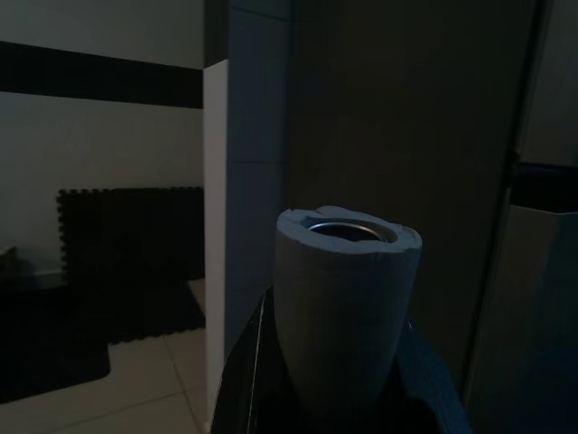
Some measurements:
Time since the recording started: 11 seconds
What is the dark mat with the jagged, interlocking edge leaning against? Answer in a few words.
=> The wall on the left
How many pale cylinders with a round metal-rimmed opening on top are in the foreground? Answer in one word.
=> One
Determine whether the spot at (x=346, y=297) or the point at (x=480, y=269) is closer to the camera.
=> The spot at (x=346, y=297).
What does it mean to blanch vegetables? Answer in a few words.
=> Boil briefly, then cool in ice water
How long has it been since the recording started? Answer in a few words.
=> 11 seconds
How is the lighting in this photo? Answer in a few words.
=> Very dim and dark
